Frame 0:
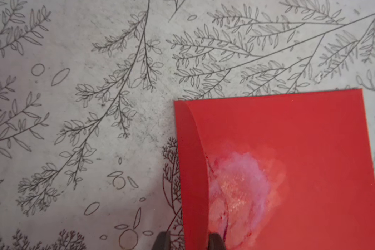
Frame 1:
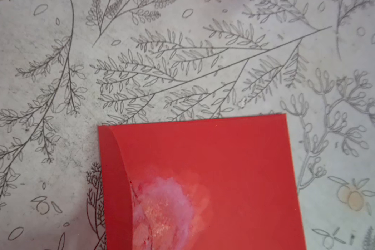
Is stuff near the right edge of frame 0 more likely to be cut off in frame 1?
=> No
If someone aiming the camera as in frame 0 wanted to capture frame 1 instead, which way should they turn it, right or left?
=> Right
